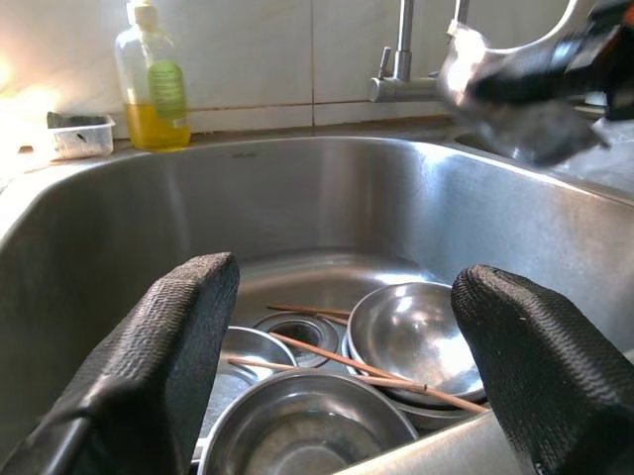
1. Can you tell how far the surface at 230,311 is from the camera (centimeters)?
9.8 centimeters
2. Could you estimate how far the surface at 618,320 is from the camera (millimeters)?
318 millimeters
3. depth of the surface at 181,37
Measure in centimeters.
48.8 centimeters
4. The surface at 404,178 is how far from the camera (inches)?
20.6 inches
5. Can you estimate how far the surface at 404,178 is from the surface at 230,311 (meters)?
0.454 meters
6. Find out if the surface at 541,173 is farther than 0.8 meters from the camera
no
